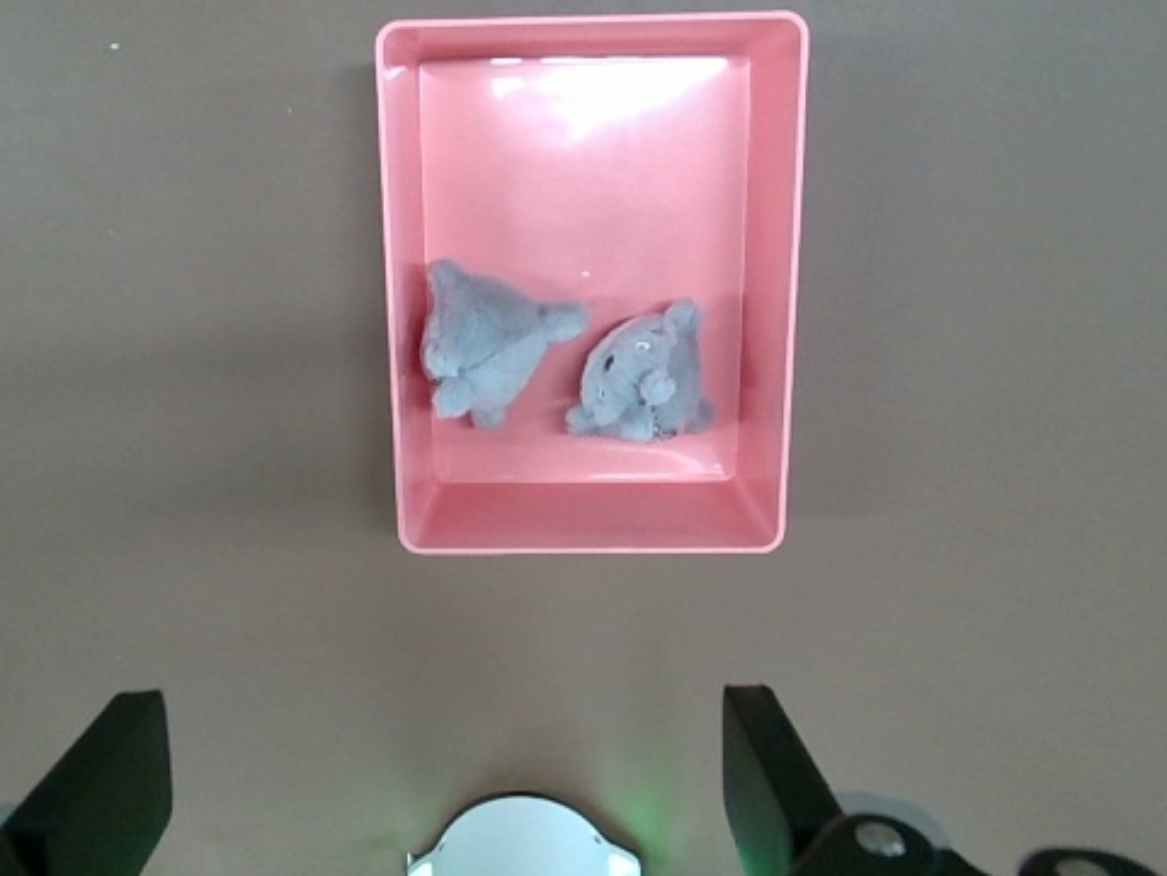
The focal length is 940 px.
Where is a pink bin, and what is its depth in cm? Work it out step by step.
Pixel: (588, 163)
Edge pixels: (590, 19), (595, 553)
Size in pixels = sqrt((595 - 590)**2 + (553 - 19)**2) = 534 px
Real size ~ 32.6 cm
Depth = focal length * real size / size in pixels = 940 * 32.6 / 534 = 57.4 cm
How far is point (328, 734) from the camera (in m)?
0.75
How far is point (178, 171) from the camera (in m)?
0.65
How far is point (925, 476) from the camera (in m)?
0.67
